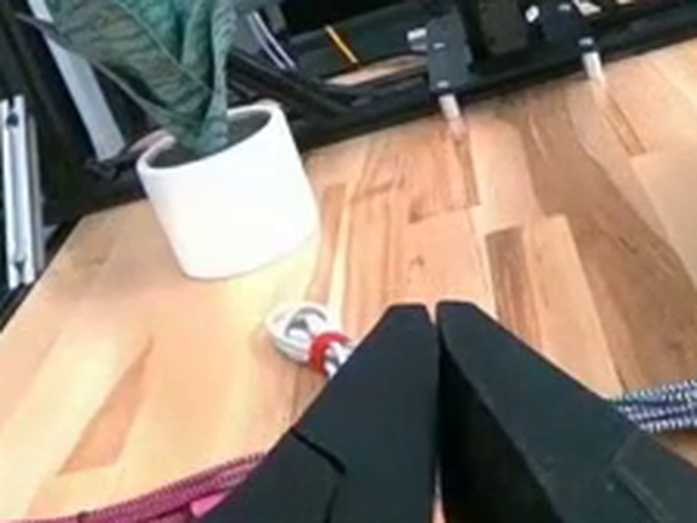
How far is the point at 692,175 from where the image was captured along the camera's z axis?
0.526 m

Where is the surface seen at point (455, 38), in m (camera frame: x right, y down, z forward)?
(0.085, -0.176, 0.787)

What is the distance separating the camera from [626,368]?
407 mm

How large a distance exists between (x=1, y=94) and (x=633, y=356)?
523 millimetres

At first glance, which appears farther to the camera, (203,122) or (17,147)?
(17,147)

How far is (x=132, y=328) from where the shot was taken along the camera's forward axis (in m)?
0.582

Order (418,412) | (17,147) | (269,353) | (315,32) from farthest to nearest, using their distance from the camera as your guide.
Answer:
(315,32) > (17,147) > (269,353) > (418,412)

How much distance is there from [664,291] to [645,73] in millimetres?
275

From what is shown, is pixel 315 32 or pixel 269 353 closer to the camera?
pixel 269 353

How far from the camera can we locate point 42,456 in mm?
490

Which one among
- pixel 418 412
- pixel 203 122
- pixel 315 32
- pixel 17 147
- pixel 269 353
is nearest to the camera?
pixel 418 412

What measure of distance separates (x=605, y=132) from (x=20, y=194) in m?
0.411

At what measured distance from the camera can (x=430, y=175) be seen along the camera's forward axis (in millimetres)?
633

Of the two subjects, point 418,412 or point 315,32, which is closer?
point 418,412

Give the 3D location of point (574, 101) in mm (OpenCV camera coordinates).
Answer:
(150, -107, 666)

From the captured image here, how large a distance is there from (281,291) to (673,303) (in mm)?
217

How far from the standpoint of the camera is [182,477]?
42.7 cm

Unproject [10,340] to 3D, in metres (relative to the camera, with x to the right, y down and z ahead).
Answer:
(-0.204, 0.047, 0.619)

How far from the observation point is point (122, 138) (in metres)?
0.805

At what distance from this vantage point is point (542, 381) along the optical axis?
0.279 ft

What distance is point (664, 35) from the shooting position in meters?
0.705

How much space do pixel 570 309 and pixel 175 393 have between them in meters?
0.194

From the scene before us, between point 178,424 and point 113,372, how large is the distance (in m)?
0.083
